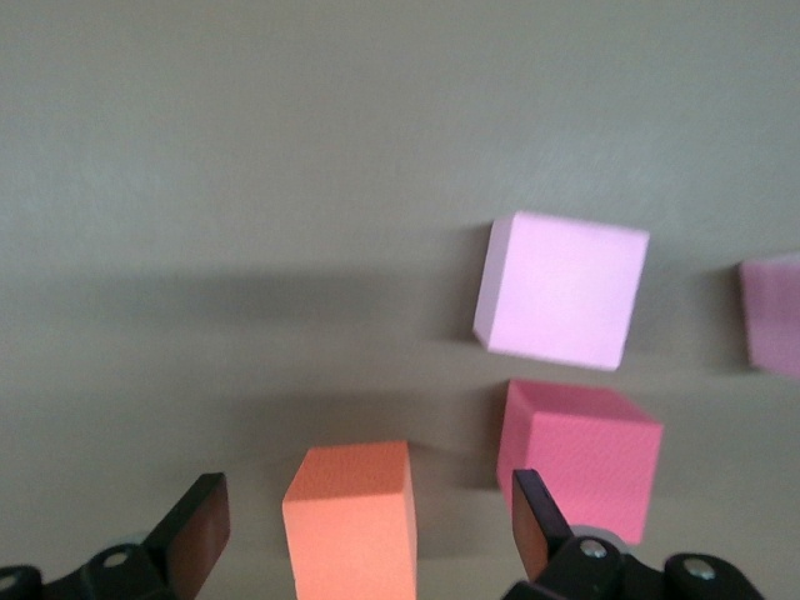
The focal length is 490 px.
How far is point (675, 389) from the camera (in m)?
0.274
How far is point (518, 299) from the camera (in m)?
0.211
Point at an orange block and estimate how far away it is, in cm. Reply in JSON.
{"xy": [348, 500], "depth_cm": 22.5}
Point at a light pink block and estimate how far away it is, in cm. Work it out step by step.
Position in the image: (770, 280)
Endpoints: (770, 259), (770, 370)
Span in the image = 370 - 259 = 111 px
Physical span: about 5.9 cm
Distance from the camera = focal length * physical span / span in the image = 490 * 5.9 / 111 = 26.0 cm
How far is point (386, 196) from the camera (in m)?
0.267
